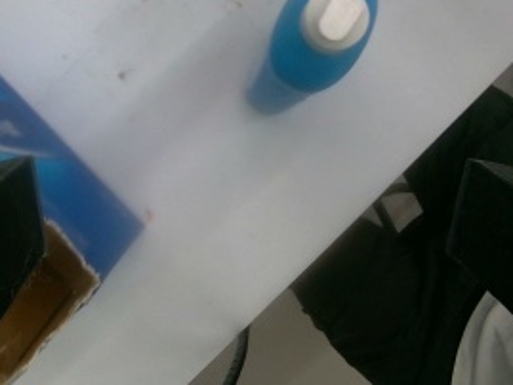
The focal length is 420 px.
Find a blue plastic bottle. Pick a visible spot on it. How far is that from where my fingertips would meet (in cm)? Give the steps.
Where the fingertips would meet: at (239, 184), depth ≈ 11.4 cm
Blue plastic bottle: at (327, 20), depth ≈ 20.1 cm
Forward = object depth - fingertip depth = 20.1 - 11.4 = 8.7 cm
Right of the fingertips ≈ 5.0 cm
Down from the fingertips ≈ -7.4 cm
Total distance = √(forward² + right² + down²) = √(8.7² + 5.0² + (-7.4)²) = 12.5 cm
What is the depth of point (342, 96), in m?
0.397
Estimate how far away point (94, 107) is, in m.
0.397
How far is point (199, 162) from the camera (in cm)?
39.9
